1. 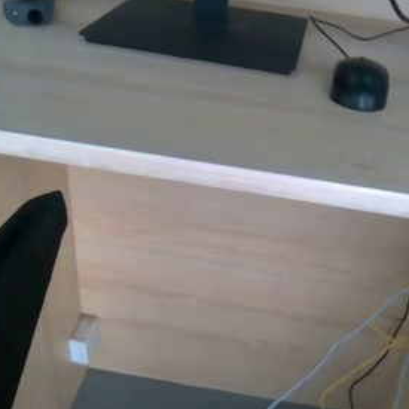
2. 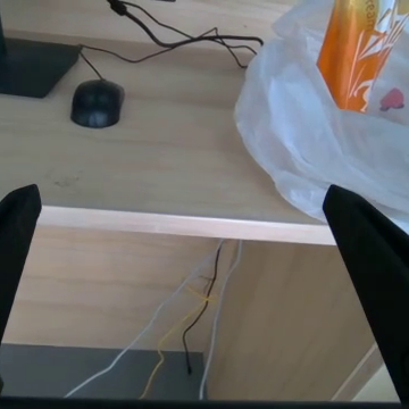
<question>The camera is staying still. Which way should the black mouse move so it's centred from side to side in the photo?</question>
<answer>right</answer>
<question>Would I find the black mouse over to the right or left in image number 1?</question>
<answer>right</answer>
